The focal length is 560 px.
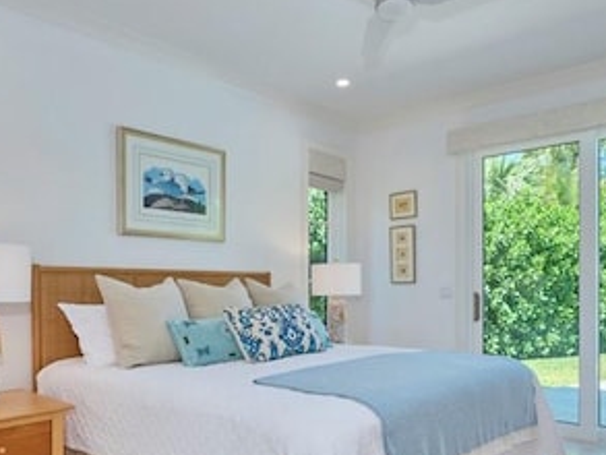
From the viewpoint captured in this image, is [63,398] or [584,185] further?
[584,185]

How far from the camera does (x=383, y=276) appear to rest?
206 inches

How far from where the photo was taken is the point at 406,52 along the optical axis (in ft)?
12.9

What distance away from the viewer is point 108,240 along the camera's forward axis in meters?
3.45

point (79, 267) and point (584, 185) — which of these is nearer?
point (79, 267)

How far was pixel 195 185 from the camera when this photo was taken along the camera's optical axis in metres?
3.98

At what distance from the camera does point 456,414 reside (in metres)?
2.23

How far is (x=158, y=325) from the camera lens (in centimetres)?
287

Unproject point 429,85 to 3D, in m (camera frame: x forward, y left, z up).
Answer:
(4.58, -0.97, 1.07)

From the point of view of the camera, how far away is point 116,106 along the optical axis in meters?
3.57

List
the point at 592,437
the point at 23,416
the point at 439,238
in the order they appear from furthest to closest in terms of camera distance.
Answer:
the point at 439,238 > the point at 592,437 > the point at 23,416

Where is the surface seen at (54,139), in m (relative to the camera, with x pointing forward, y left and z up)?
(3.23, 1.44, 0.49)

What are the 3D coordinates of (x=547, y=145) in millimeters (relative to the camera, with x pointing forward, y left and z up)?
(4499, -1856, 592)

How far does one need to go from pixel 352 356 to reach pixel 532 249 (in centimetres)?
218

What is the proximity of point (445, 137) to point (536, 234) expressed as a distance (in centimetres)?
113

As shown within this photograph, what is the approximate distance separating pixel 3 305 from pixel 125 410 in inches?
43.4

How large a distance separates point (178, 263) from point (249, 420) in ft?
7.03

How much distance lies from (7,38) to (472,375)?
297 centimetres

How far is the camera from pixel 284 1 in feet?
10.6

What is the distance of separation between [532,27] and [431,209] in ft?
5.71

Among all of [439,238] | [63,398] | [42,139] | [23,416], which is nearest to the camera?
[23,416]

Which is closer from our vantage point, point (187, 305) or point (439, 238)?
point (187, 305)

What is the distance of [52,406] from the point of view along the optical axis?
238 cm
